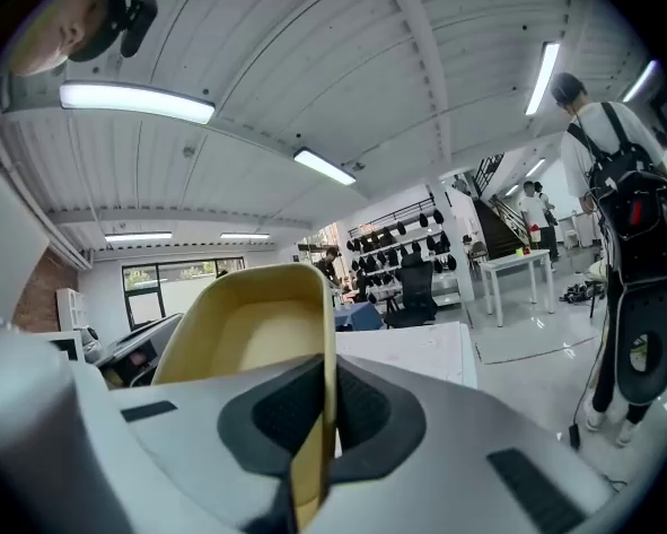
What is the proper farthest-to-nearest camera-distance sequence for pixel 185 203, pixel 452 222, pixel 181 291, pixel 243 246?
pixel 243 246 → pixel 181 291 → pixel 452 222 → pixel 185 203

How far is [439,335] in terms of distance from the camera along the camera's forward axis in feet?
1.826

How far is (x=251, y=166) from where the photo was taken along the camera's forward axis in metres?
2.092

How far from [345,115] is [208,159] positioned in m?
1.807

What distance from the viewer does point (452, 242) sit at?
2872 mm

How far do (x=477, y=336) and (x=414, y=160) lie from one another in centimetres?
320.8

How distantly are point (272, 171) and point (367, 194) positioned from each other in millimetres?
2371

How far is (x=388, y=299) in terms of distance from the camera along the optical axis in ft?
7.248

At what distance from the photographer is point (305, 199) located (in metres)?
3.528

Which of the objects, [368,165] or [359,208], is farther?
[359,208]

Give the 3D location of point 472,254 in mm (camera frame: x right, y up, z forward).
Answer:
(3903, 355, 4071)

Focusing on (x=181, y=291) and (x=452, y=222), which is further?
(x=181, y=291)

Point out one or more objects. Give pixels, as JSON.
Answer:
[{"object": "container", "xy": [251, 327]}]

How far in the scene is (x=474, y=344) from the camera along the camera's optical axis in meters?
1.500

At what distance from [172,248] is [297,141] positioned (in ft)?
13.656

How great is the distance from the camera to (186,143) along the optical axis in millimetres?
1285

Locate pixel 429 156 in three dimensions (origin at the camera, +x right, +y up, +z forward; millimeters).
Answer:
(1918, 2190, 2810)

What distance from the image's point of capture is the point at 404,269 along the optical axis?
2.225 meters
